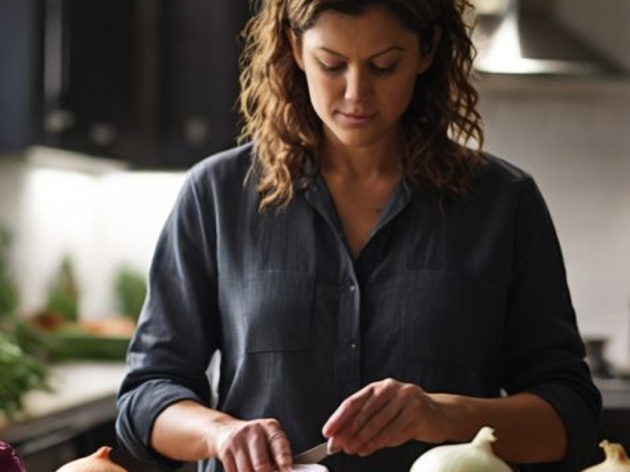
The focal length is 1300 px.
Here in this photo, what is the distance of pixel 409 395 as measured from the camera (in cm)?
160

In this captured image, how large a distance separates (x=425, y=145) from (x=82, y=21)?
2537 millimetres

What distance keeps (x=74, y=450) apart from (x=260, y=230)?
155 cm

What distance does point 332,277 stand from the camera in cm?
193

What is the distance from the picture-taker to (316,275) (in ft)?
6.31

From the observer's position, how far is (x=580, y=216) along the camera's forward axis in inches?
187

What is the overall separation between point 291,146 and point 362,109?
0.21m

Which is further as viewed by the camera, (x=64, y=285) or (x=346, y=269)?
(x=64, y=285)

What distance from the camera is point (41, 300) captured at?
4707 mm

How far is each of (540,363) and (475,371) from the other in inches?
3.7

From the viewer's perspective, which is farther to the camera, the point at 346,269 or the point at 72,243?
the point at 72,243

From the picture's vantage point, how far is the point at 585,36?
4.72 metres

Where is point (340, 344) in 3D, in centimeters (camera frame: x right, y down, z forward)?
(4, 16, 190)

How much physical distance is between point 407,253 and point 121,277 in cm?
321

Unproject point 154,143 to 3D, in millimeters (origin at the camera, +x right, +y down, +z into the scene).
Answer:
(-588, -338, 4765)

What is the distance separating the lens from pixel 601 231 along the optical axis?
475 centimetres

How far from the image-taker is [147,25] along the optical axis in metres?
4.65

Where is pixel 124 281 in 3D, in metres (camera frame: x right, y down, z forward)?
(-0.74, 0.18, 5.01)

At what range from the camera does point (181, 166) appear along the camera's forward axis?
4778mm

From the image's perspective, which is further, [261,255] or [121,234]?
[121,234]

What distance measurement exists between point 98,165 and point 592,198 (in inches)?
72.4
